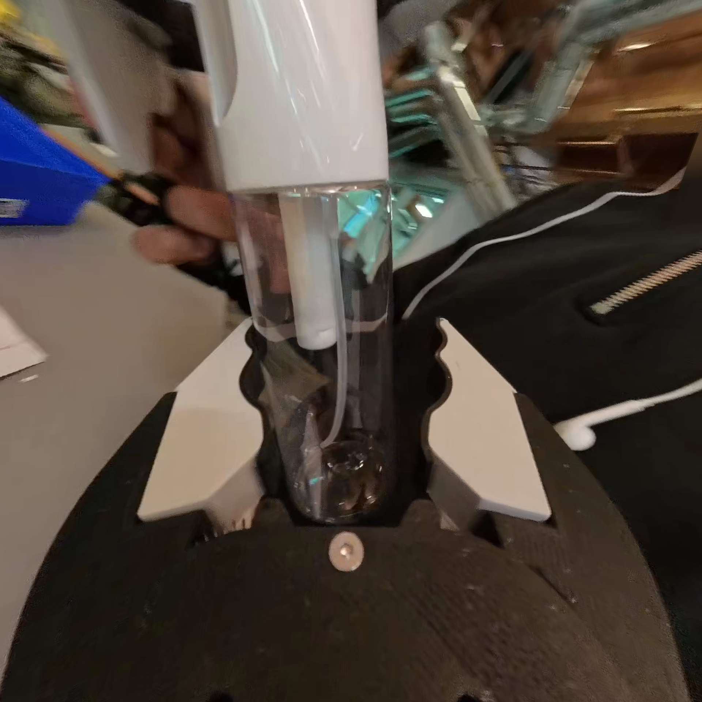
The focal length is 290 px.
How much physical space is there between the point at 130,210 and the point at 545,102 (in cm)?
239.8

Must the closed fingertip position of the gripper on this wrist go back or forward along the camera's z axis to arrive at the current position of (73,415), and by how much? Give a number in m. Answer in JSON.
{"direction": "forward", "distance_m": 0.120}

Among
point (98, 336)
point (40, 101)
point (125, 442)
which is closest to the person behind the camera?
point (125, 442)

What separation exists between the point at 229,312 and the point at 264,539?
0.698 metres

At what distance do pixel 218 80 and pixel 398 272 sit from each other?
322 mm

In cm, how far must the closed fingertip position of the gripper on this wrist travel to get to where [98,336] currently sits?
37.6

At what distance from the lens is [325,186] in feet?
0.273

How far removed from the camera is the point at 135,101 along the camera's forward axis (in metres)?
0.097

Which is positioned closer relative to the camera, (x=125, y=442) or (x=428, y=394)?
(x=125, y=442)

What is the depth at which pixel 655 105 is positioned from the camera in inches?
74.45

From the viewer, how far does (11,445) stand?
0.226 meters

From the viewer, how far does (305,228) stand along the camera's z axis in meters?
0.088

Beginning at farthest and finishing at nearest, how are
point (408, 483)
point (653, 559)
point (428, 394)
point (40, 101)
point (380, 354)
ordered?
point (40, 101) > point (428, 394) > point (408, 483) > point (653, 559) > point (380, 354)

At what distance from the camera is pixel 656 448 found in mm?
148

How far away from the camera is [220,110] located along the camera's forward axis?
0.258 ft

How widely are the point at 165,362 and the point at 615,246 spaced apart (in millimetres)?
497

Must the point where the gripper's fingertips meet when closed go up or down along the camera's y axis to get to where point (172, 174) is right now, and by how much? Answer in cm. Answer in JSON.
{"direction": "up", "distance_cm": 7.0}

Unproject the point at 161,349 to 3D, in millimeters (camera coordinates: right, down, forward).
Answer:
(-273, -2, 424)

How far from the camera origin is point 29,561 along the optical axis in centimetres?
18.8

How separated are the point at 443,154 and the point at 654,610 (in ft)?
13.640

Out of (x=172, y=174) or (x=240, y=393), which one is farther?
(x=172, y=174)

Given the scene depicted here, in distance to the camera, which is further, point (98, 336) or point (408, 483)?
point (98, 336)

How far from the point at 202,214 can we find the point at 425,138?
387.6 cm

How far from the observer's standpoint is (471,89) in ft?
8.302

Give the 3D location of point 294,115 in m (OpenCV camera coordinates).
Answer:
(-0.014, -0.060, 0.075)

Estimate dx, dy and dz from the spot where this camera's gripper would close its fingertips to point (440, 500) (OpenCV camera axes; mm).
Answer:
(22, 51, -81)

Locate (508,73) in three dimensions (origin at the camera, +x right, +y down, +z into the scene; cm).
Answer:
(130.8, -231.0, 245.3)
